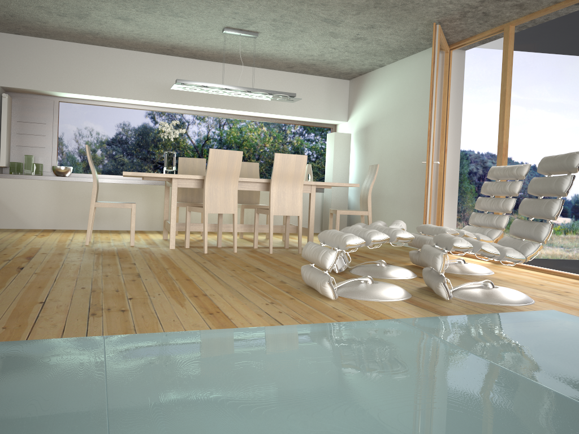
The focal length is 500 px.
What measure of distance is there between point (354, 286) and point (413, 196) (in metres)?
3.35

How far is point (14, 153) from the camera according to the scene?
667cm

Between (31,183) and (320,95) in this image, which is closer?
(31,183)

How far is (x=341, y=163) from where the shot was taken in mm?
7523

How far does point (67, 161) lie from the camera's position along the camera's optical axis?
6.96m

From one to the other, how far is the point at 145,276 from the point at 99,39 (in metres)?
4.10

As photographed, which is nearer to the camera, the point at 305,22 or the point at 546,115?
the point at 546,115

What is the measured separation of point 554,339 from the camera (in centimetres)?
235

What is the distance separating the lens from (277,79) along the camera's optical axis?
7.56 meters

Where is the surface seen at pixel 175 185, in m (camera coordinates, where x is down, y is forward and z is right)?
(-0.17, 5.06, -1.15)

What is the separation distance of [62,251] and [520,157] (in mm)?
4416

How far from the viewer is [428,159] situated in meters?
5.16

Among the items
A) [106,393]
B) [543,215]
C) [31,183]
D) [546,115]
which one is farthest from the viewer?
[31,183]

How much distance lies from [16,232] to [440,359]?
218 inches

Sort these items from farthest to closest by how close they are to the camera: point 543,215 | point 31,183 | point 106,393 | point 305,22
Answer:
point 31,183
point 305,22
point 543,215
point 106,393

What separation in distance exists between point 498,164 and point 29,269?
14.4 ft

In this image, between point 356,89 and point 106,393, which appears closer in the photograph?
point 106,393

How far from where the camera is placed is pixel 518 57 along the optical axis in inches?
196

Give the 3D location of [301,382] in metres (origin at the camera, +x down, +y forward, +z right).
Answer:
(0.61, 1.69, 0.04)

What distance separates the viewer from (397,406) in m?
1.53

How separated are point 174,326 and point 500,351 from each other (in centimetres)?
143

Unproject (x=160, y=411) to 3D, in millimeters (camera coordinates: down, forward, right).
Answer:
(595, 1426, -367)

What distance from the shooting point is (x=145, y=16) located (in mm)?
5402
